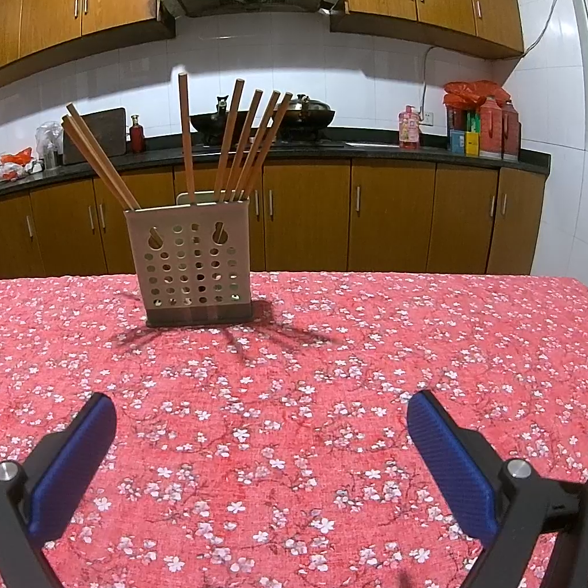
Judged by distance to the camera, the red floral cloth at column 262, row 472 versus the perforated holder at column 189, row 251 is closer.
In this shot, the vertical image direction of the perforated holder at column 189, row 251 with respect to the red floral cloth at column 262, row 472 is up.
For the perforated holder at column 189, row 251 to be centred across the width of the image, it must move to the right.
